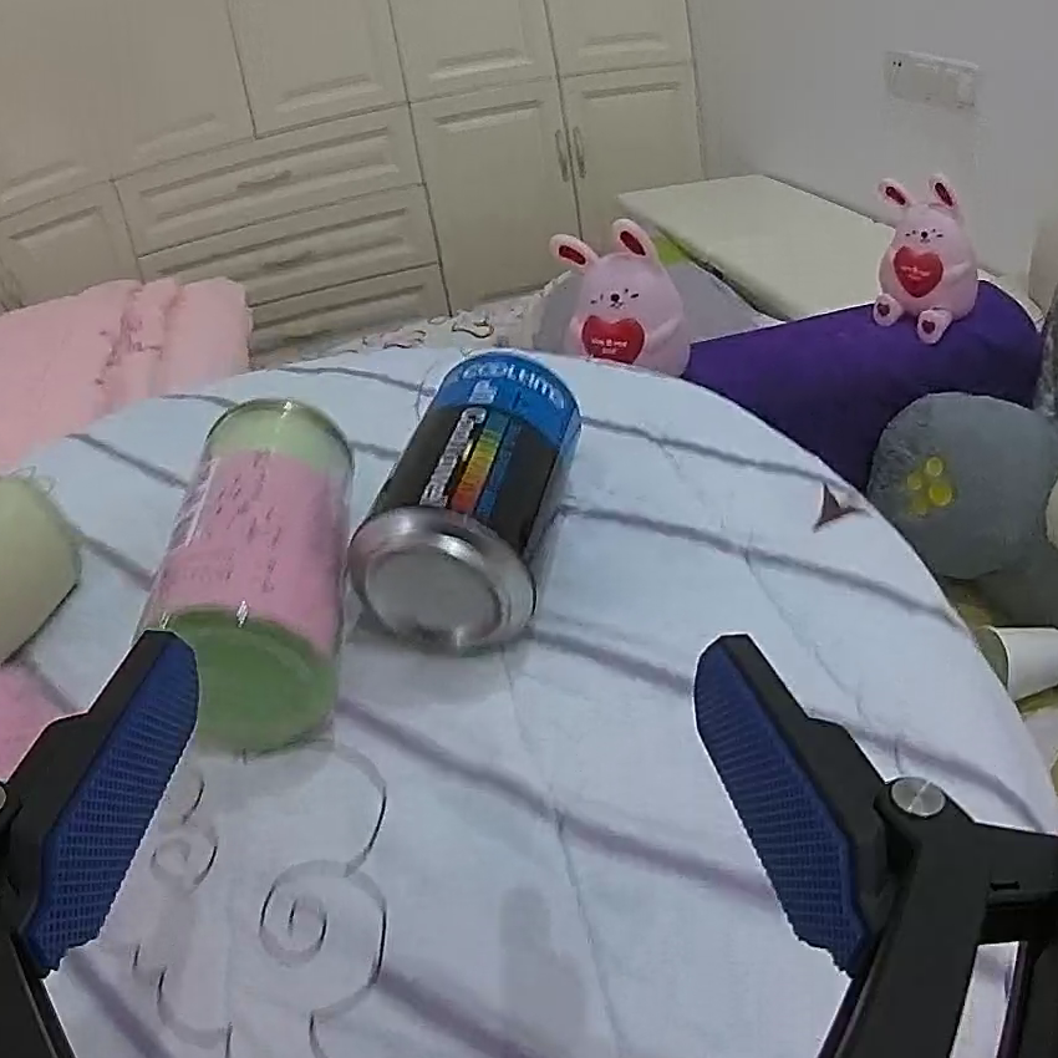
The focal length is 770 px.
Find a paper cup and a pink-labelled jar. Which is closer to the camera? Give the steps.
Paper cup: at (1027, 656), depth ≈ 46.8 cm
Pink-labelled jar: at (253, 578), depth ≈ 22.3 cm
Compare the depths: 22.3 < 46.8
Closer to the camera: pink-labelled jar
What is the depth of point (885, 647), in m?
0.215
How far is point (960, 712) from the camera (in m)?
0.187
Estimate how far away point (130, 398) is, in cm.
104.9
